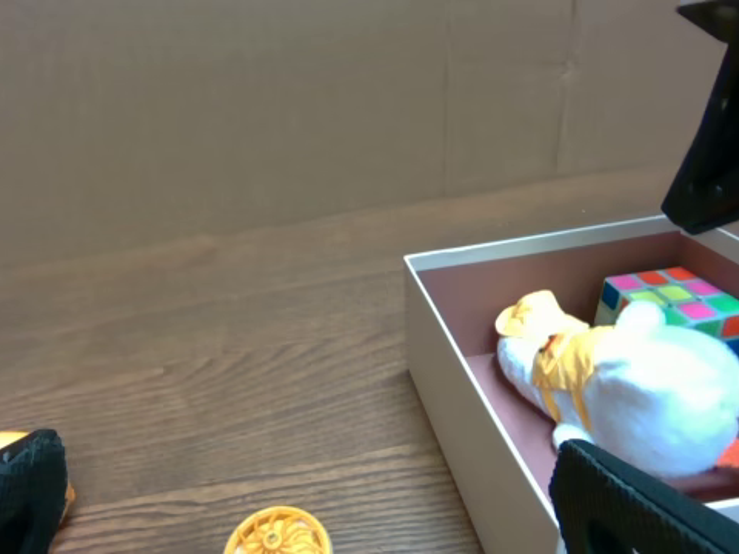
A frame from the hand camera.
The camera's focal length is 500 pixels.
Input: The arm sets a ruler down so it separates the white toy at (635, 382) from the yellow disc at (282, 530). Which side of the ruler is the yellow disc at (282, 530) on in the image, left or right?
Output: left
Input: Of the yellow disc at (282, 530) or the white toy at (635, 382), which one would someone be wrong to call the one on the right in this photo?
Output: the yellow disc
